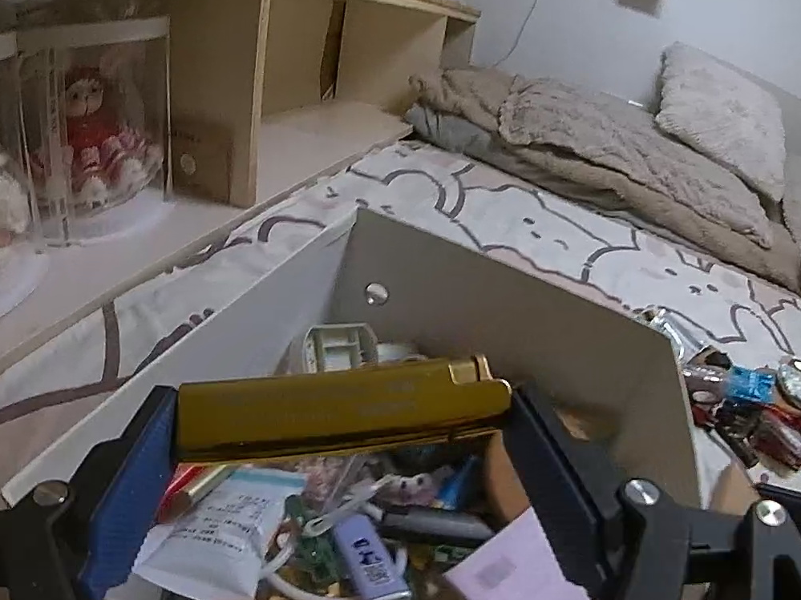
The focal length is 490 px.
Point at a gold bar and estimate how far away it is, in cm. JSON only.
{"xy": [414, 402], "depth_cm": 10.7}
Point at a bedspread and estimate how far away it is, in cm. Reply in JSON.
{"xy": [610, 261], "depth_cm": 68.0}
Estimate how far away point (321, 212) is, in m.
0.59
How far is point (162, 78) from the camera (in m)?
0.45
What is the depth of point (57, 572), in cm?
5.3
